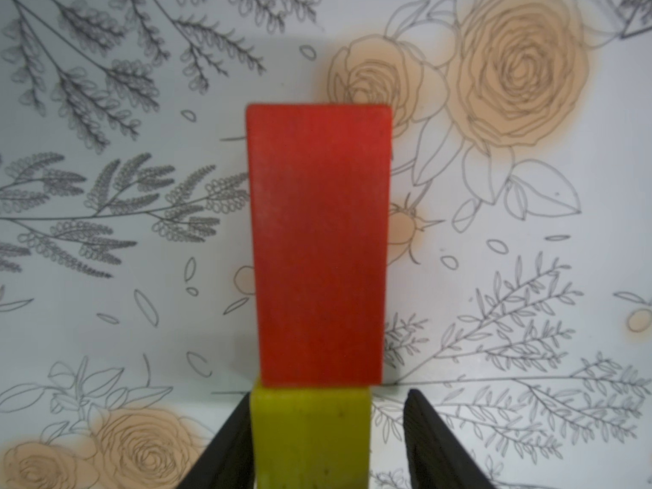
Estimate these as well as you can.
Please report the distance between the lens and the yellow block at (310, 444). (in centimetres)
7.2 cm

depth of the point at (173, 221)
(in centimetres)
9.0 cm

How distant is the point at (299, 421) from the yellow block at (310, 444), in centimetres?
0.7 cm

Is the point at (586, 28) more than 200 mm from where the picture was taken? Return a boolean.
false

